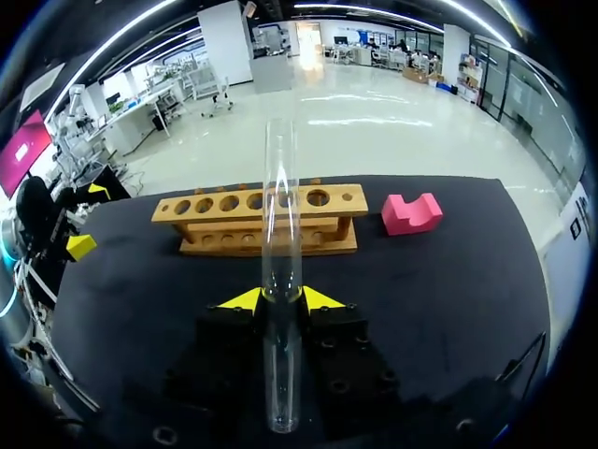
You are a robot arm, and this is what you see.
Find the depth of the surface at <315, 99>. In cm, please. ~272 centimetres
Tell me the distance between the camera and the surface at <199, 65>. In cm, please. ~334 centimetres
The pink notched block @ <411, 214> — depth? In cm, please. ~23 centimetres
